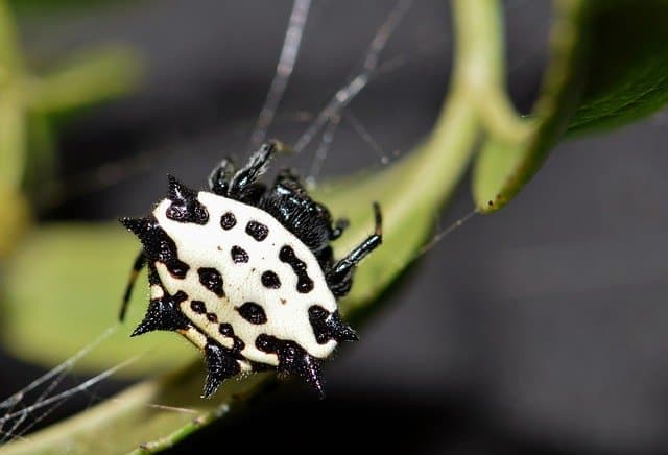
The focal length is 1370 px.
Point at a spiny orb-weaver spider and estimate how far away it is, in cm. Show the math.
Pixel: (247, 272)
Opposite edges: (156, 208), (356, 339)
Size in the image = sqrt((356 - 156)**2 + (339 - 208)**2) = 239 px
True size ~ 1.1 cm
Depth = focal length * true size / size in the image = 1370 * 1.1 / 239 = 6.3 cm
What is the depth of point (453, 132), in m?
0.08
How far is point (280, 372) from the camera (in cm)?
6.3
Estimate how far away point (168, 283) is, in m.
0.06
